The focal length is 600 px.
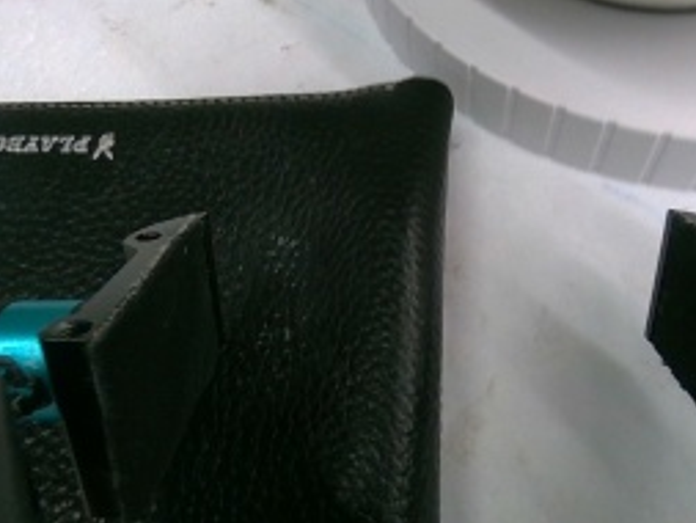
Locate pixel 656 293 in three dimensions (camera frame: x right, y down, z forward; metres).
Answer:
(0.048, 0.005, 0.090)

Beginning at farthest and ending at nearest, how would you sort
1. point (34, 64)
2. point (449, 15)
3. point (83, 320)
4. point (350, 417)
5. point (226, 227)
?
point (34, 64) > point (449, 15) > point (226, 227) > point (350, 417) > point (83, 320)

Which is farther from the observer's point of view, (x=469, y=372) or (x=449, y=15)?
(x=449, y=15)

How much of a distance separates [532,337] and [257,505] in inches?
2.19

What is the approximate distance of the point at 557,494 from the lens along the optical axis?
0.09 meters

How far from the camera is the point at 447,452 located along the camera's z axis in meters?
0.10

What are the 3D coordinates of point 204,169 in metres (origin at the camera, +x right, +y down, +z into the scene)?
(-0.027, -0.017, 0.116)

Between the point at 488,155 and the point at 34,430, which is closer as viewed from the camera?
the point at 34,430

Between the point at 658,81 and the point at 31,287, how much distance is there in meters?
0.12

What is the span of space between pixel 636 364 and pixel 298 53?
4.07 inches

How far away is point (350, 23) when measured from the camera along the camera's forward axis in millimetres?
150

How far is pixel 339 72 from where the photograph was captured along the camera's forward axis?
0.468 feet

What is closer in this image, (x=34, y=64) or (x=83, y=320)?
(x=83, y=320)

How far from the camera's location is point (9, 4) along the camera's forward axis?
175mm

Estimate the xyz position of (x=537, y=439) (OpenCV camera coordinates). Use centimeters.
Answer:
(3.2, 3.0, 9.8)

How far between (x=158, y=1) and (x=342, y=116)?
0.265ft

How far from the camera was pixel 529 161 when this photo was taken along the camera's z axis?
125 mm

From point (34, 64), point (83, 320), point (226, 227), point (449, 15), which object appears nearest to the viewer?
point (83, 320)

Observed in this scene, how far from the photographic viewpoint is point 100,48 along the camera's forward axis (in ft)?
0.52

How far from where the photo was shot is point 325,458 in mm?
87

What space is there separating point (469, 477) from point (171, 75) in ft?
0.38

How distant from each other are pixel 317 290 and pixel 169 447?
3.6cm

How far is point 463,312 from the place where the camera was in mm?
111
